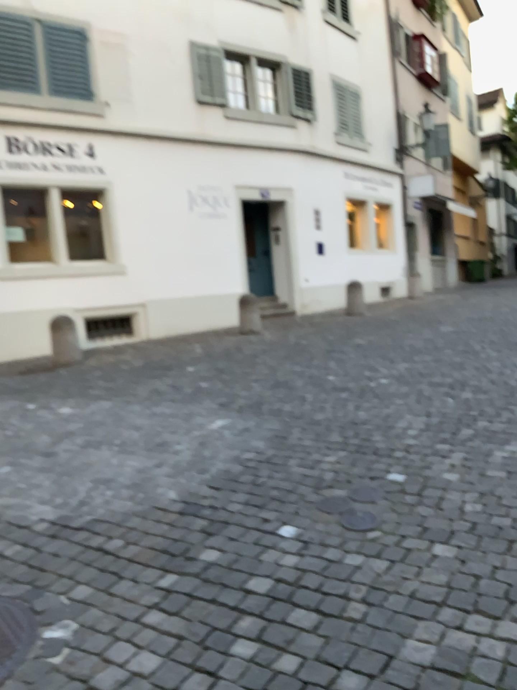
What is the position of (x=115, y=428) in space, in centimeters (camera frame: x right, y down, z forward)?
(-107, 69, 441)

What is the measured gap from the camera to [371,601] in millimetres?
2117

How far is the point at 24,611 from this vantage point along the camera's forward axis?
2.31 meters

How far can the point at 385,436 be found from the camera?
12.2 feet

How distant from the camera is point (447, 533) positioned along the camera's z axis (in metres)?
2.51

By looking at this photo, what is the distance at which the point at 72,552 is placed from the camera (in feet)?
8.87

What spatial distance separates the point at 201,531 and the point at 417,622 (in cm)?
112

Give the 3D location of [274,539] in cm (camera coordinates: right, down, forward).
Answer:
(8, 90, 262)

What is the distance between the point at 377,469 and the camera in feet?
10.7

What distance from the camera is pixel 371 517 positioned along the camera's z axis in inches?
107

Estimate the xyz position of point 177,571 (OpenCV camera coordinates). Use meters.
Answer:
(-0.33, 0.98, 2.44)

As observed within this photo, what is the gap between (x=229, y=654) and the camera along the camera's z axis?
76.4 inches

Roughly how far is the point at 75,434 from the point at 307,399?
5.96 feet

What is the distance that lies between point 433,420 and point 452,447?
49 centimetres

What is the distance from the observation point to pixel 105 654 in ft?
6.55

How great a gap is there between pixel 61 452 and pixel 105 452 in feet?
1.07

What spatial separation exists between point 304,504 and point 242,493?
14.5 inches
